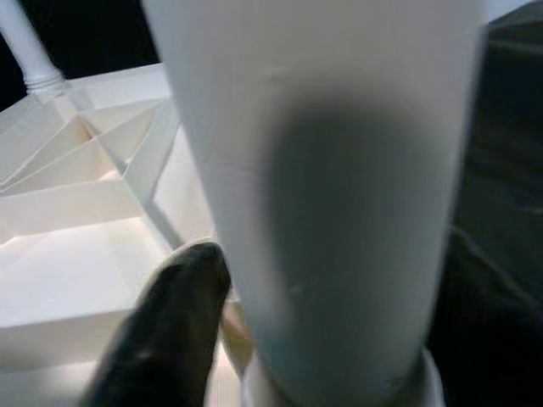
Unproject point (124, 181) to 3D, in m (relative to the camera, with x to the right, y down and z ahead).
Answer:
(-0.106, -0.013, 0.246)

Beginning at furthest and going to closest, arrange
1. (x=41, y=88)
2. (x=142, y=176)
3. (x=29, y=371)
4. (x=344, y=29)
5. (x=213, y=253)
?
(x=41, y=88)
(x=142, y=176)
(x=29, y=371)
(x=213, y=253)
(x=344, y=29)

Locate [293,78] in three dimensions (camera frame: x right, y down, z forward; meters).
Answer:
(0.004, -0.020, 0.057)

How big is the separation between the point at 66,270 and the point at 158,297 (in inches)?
5.96

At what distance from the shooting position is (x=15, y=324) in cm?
14.8

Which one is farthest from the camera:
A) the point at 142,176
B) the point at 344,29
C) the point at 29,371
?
the point at 142,176

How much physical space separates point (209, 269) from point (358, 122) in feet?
0.150

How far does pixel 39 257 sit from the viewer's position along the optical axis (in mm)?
197

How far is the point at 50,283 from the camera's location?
0.587 feet

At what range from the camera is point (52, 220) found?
8.67 inches

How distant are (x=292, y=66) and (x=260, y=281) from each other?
3.7cm

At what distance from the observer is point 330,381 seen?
0.201 feet

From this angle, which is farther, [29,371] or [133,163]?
[133,163]

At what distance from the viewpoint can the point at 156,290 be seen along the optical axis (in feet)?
0.227

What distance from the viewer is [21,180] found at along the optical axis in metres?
0.247

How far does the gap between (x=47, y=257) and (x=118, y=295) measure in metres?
0.063

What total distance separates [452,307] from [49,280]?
19.3cm

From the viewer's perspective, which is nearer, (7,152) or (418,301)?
(418,301)

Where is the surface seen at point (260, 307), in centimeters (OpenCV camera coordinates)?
(-0.2, 2.0, 6.3)

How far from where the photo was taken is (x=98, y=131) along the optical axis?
0.324 m

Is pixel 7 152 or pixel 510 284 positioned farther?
pixel 7 152

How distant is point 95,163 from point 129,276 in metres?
0.133

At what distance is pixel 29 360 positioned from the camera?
14.9cm
